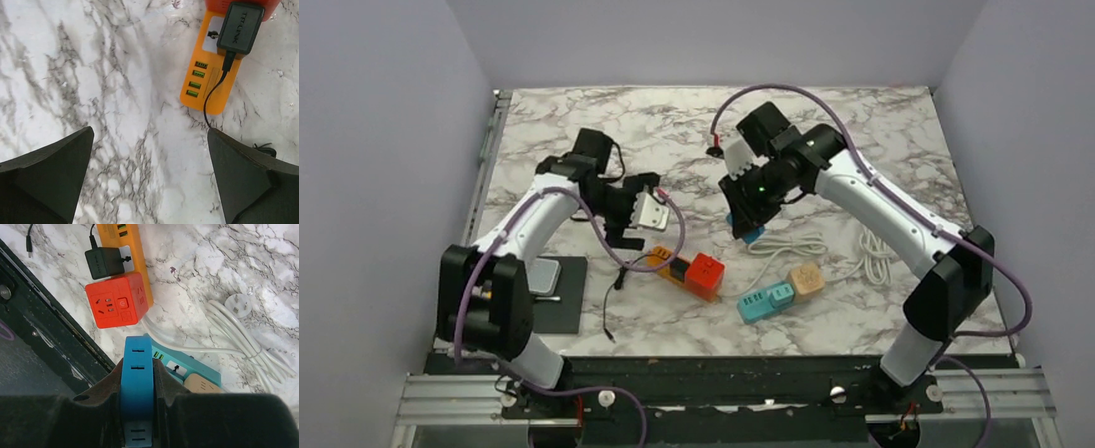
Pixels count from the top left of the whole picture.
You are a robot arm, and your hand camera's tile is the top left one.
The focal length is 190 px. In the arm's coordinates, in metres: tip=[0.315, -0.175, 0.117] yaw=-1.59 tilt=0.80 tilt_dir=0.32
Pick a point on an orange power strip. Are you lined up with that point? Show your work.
Orange power strip: pixel (209, 81)
Where the gripper would land if it went straight down: (180, 113)
Gap right in the picture ≈ 0.037 m
Gap up in the picture ≈ 0.040 m
Picture right, in the arm's axes = (cos(yaw), sin(yaw)) = (cos(-1.59), sin(-1.59)) = (-0.019, -1.000)
Picture up, in the arm's axes = (-sin(yaw), cos(yaw)) = (1.000, -0.019)
Move = gap right * picture right + gap up * picture up = 0.037 * (-0.019, -1.000) + 0.040 * (1.000, -0.019) = (0.039, -0.038) m
Target = tip + move = (0.315, -0.175) + (0.039, -0.038) = (0.354, -0.213) m
Length of the move = sqrt(0.039^2 + (-0.038)^2) = 0.054 m
Lined up (within 0.02 m)? 0.054 >= 0.02, so no
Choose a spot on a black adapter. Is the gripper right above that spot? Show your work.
Black adapter: pixel (241, 27)
Where the gripper would land if it went straight down: (180, 113)
Gap right in the picture ≈ 0.062 m
Gap up in the picture ≈ 0.079 m
Picture right, in the arm's axes = (cos(yaw), sin(yaw)) = (cos(-1.59), sin(-1.59)) = (-0.019, -1.000)
Picture up, in the arm's axes = (-sin(yaw), cos(yaw)) = (1.000, -0.019)
Move = gap right * picture right + gap up * picture up = 0.062 * (-0.019, -1.000) + 0.079 * (1.000, -0.019) = (0.078, -0.064) m
Target = tip + move = (0.315, -0.175) + (0.078, -0.064) = (0.393, -0.239) m
Length of the move = sqrt(0.078^2 + (-0.064)^2) = 0.101 m
Lined up (within 0.02 m)? 0.101 >= 0.02, so no
